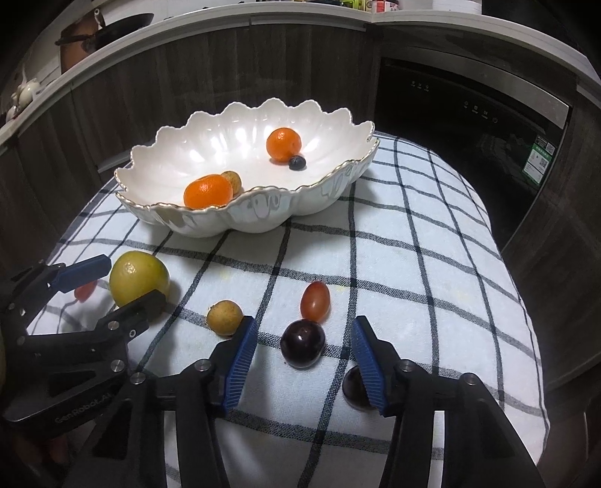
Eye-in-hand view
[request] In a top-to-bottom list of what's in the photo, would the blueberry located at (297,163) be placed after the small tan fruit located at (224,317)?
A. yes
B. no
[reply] B.
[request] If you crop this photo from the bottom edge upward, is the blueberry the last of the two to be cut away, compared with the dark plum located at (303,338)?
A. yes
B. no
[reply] A.
